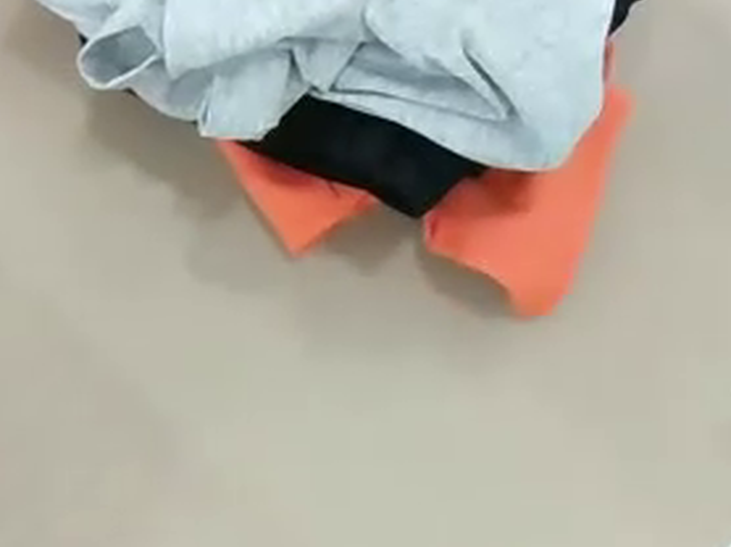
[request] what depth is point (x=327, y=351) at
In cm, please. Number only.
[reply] 44
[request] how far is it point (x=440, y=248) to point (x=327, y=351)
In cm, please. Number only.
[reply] 7
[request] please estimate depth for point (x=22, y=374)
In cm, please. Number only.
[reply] 41
